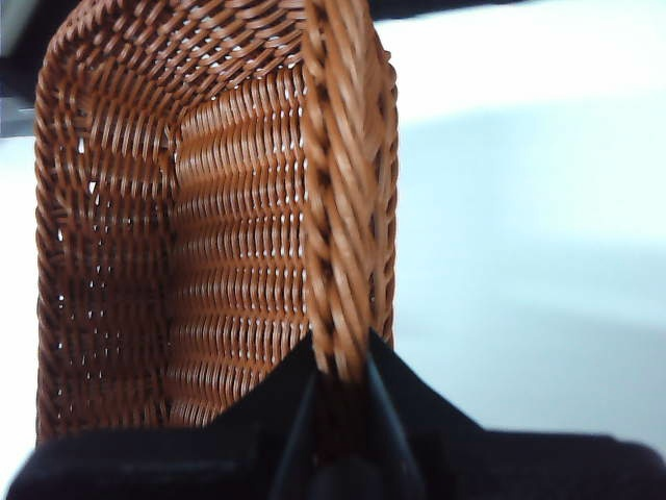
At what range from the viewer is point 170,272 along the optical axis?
25.7 cm

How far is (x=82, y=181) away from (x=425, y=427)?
0.220m

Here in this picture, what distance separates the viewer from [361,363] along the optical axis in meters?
0.109

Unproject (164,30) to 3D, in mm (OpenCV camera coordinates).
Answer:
(-77, -95, 206)

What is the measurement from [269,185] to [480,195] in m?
0.186

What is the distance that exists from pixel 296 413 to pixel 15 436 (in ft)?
1.806

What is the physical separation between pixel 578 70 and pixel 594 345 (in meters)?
0.203

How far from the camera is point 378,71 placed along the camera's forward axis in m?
0.133

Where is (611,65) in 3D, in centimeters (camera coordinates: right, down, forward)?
(19.2, -13.1, 33.5)

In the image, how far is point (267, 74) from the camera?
0.218m

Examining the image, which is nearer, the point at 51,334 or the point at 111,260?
the point at 51,334

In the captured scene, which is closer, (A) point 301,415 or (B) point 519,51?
(A) point 301,415

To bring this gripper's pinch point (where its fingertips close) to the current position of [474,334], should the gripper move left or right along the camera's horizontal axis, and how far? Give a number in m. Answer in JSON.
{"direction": "right", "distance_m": 0.085}

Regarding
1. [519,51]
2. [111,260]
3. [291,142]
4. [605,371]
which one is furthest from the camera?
[519,51]

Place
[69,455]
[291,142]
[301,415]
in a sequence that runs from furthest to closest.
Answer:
[291,142], [301,415], [69,455]

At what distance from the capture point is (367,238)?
0.113 m

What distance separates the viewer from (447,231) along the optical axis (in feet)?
1.119

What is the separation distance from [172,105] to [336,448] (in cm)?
20.7

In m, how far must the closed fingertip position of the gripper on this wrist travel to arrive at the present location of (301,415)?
0.033

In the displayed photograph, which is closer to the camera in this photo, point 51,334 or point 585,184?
point 51,334

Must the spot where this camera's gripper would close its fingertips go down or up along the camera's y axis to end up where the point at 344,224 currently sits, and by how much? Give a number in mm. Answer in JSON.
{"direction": "up", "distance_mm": 35}

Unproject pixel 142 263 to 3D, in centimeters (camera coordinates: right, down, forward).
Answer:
(-10.6, 0.8, 25.1)

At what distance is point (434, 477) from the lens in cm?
6.6

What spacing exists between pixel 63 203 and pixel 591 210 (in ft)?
0.994

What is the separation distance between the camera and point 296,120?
20.6cm

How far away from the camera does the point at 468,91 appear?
1.258ft

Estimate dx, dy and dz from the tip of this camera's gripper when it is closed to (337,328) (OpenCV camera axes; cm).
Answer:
(-0.2, -1.1, -1.6)
